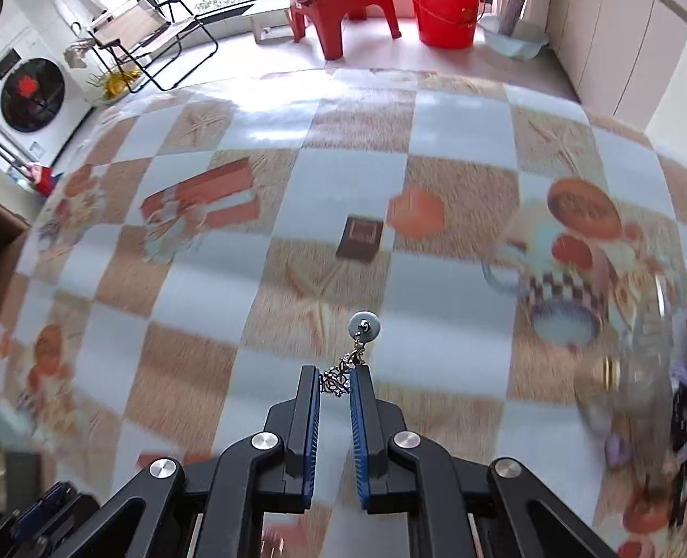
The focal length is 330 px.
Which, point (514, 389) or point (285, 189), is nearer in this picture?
point (514, 389)

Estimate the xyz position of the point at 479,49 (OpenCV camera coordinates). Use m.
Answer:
(0.607, -1.019, 1.121)

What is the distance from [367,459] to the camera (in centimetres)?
6.7

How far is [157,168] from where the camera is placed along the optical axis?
0.225m

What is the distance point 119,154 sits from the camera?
0.249 m

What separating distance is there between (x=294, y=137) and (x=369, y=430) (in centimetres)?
18.8

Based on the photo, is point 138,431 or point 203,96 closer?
point 138,431

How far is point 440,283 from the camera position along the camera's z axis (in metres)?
0.156

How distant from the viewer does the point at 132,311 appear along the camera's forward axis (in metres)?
0.181

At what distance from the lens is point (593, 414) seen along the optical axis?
119 mm

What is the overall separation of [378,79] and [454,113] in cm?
6.5

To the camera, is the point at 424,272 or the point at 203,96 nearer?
the point at 424,272

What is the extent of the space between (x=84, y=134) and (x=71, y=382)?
85.19 inches

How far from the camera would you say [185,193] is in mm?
207

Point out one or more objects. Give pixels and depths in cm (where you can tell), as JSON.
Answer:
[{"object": "round end disc", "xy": [366, 326], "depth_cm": 12.7}, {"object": "silver chain earring", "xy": [343, 372]}]

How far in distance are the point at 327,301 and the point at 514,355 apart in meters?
0.094

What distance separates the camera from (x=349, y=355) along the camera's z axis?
5.13 inches

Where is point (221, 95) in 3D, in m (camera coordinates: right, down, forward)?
(-0.104, -0.161, 0.243)
